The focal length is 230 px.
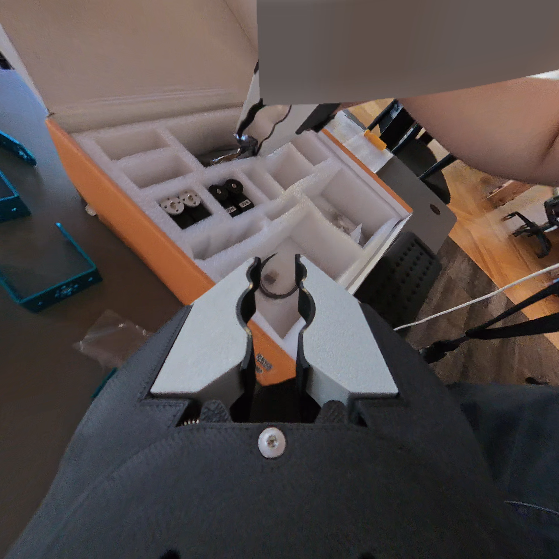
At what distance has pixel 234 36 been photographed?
0.351 metres

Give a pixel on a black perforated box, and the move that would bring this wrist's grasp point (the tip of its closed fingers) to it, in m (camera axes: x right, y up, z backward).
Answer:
(399, 272), offset (0.199, -0.003, -0.236)

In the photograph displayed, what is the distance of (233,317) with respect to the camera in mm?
88

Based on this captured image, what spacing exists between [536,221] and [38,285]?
4.916 meters

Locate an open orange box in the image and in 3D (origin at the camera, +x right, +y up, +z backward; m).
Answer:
(127, 211), at (-0.124, 0.055, -0.191)

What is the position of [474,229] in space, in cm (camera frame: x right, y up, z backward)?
(209.2, 53.5, -251.3)

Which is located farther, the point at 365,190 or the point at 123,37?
the point at 365,190

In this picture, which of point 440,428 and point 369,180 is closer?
point 440,428

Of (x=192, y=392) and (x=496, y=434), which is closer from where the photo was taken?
(x=192, y=392)

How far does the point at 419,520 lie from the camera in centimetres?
4.0

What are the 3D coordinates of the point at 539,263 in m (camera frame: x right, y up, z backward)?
(3.181, 0.198, -2.868)

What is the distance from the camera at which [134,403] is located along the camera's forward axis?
62 millimetres

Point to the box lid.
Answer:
(136, 60)

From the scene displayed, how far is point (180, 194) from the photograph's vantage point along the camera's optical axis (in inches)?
8.91

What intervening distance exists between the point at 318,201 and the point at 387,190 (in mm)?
107

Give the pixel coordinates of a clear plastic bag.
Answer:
(111, 335)

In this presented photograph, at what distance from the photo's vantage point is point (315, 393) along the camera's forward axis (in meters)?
0.072

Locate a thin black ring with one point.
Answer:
[273,295]

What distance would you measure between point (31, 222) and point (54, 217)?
0.058ft

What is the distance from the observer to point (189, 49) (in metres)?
0.294

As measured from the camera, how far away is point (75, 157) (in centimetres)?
19.2

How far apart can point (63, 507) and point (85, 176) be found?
0.242 metres
